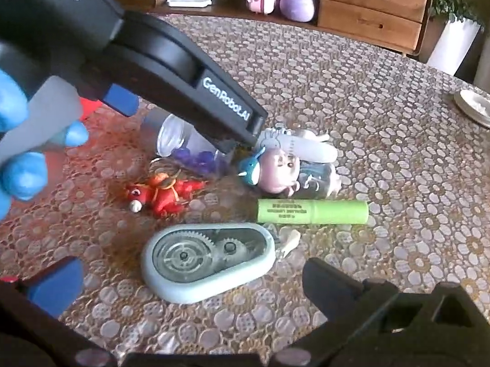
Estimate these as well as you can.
Q1. If a hook dragged the red toy at [163, 193] horizontally until it lined up with the picture's centre, would it move right or left?
A1. Right

Q2. If the hand sits mid-frame, which side of it, left or right, has less room to spare because of the red toy at [163, 193]?
A2. Left

